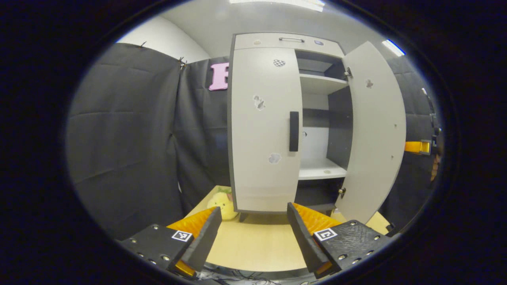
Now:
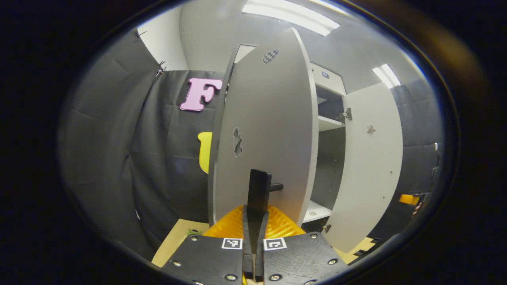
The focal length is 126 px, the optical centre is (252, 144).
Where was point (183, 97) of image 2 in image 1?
[210, 81]
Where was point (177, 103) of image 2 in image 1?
[206, 86]
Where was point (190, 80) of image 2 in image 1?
[211, 66]
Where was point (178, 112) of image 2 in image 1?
[209, 92]
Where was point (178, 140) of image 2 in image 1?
[212, 114]
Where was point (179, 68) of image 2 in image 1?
[200, 58]
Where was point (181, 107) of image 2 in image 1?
[210, 88]
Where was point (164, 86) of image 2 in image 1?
[190, 75]
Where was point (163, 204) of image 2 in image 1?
[204, 169]
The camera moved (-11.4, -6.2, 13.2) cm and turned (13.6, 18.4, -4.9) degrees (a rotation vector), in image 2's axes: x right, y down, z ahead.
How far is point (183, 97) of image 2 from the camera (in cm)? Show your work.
In image 1: (210, 81)
Lens distortion: too large to triangulate
Depth ≈ 74.4 cm
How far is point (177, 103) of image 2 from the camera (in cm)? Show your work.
In image 1: (206, 86)
Lens distortion: too large to triangulate
Depth ≈ 72.6 cm
